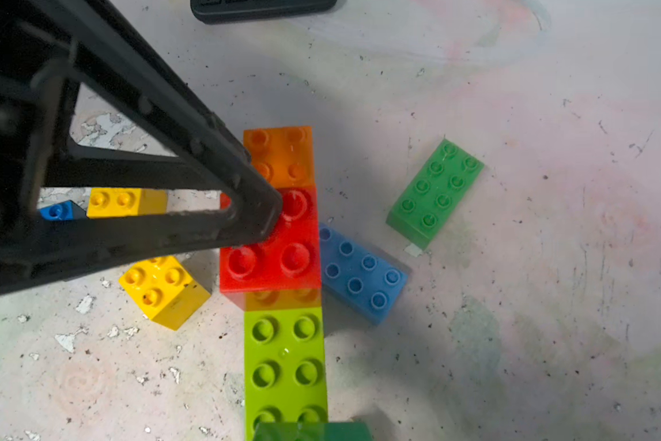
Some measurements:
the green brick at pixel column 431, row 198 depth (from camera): 0.255m.
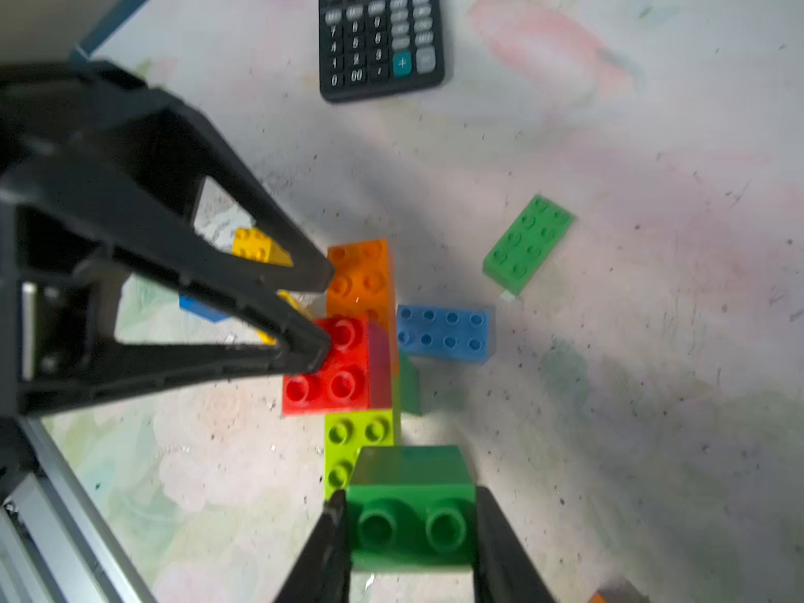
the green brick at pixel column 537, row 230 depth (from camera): 0.254m.
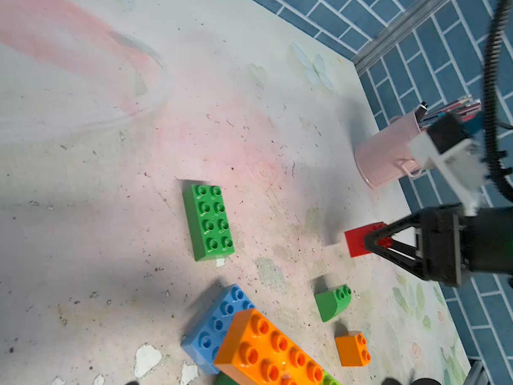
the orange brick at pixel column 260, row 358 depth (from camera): 0.149m.
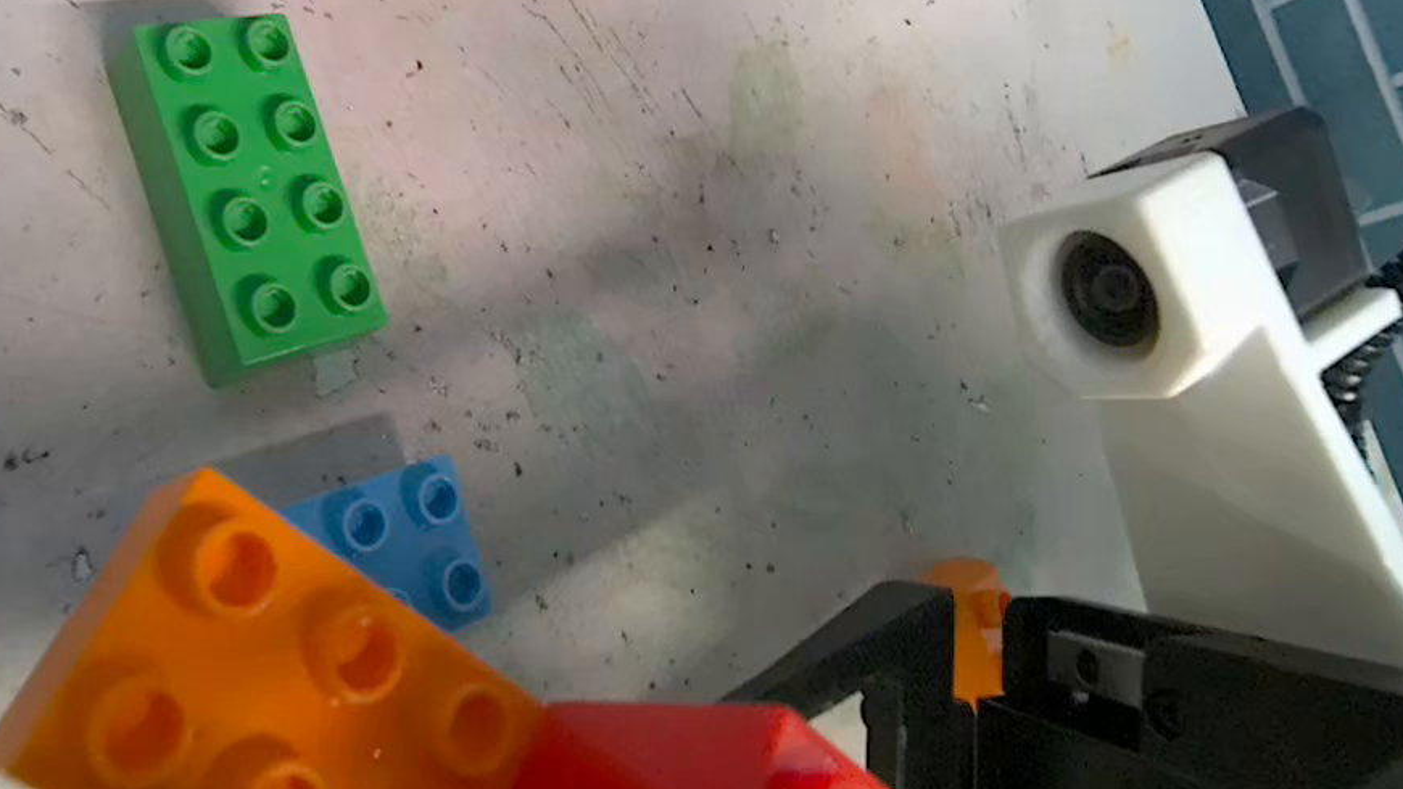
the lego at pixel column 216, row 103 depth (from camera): 0.206m.
